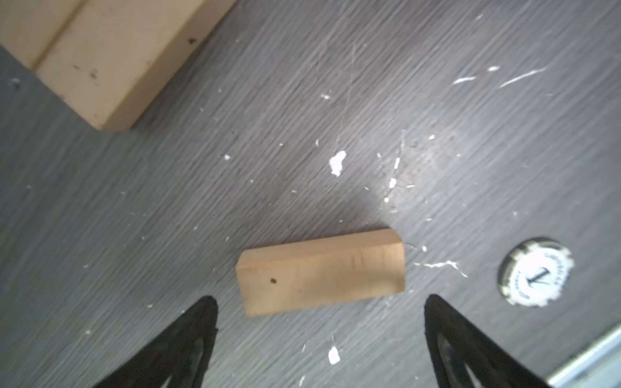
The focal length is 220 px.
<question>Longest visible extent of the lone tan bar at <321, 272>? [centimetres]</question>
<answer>7.5</answer>
